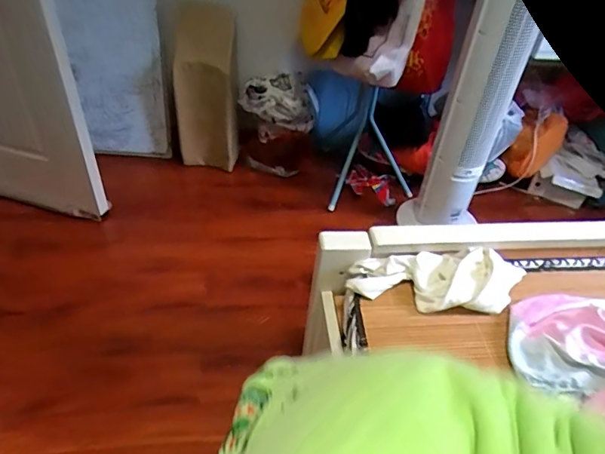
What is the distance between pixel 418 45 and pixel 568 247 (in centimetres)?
64.8

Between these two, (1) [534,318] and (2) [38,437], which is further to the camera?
(2) [38,437]

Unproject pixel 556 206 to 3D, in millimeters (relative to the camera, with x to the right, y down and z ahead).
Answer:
(939, -77, 1698)

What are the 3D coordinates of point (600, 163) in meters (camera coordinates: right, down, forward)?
(1.140, -0.244, 1.755)

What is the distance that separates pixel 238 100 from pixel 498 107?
83.6 centimetres

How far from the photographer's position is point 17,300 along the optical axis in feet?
4.102

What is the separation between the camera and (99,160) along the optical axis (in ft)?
5.500

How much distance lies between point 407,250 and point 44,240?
3.652 feet

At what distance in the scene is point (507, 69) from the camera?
115.0 cm

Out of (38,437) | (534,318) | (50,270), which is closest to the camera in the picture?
(534,318)

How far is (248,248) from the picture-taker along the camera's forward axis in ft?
4.715

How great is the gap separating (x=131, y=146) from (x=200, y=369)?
94.4 cm

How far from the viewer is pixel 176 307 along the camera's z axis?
1253 millimetres

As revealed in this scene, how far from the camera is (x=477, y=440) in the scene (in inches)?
11.11

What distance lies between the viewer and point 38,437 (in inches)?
39.56

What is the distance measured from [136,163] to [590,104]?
164.5 centimetres

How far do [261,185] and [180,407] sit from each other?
0.828m

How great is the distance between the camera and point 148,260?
1.377 m

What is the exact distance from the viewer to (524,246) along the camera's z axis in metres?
0.911

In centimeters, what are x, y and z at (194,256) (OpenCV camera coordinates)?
(-32.5, 8.9, 137.9)

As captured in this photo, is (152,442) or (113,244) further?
(113,244)

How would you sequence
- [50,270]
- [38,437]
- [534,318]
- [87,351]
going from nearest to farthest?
[534,318] → [38,437] → [87,351] → [50,270]

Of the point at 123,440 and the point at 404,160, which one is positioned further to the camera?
the point at 404,160
